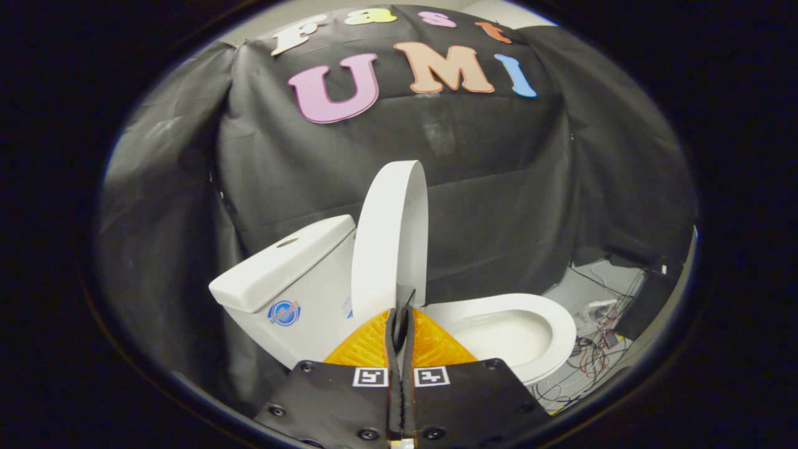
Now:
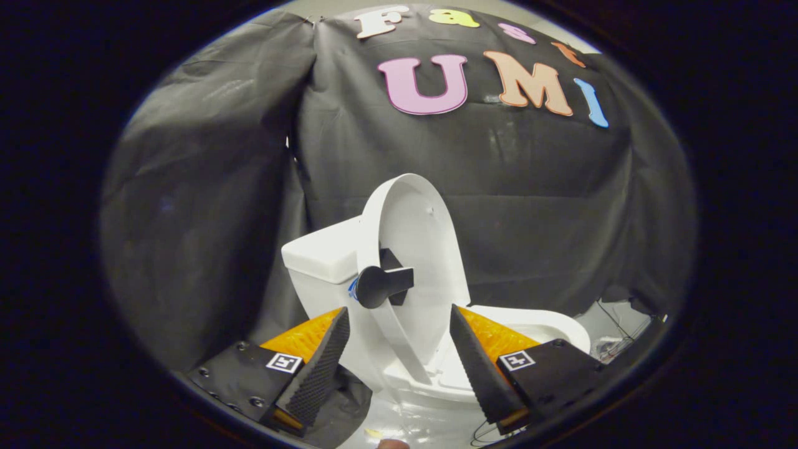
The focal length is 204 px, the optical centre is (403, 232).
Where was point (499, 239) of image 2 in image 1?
[442, 231]
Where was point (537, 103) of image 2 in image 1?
[453, 86]
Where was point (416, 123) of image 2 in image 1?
[331, 132]
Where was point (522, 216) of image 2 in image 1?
[460, 203]
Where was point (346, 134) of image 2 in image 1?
[264, 156]
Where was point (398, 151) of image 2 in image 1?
[317, 163]
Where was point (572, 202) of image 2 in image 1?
[511, 178]
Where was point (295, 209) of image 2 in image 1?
[229, 244]
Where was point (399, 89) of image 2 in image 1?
[309, 100]
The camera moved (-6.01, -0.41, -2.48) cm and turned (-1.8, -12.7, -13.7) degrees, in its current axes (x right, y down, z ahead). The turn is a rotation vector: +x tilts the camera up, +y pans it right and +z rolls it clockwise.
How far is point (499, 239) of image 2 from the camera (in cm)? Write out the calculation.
Match in image 1: (442, 231)
Lens distortion: small
Corrected for the turn = (442, 231) rotated by (1.8, 12.7, 13.7) degrees = (491, 240)
Shift in x = 491 − 499 = -8 px, too small to triangulate
Depth ≈ 66.7 cm
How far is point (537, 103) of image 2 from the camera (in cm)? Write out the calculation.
Match in image 1: (453, 86)
Lens distortion: too large to triangulate
Depth ≈ 45.7 cm
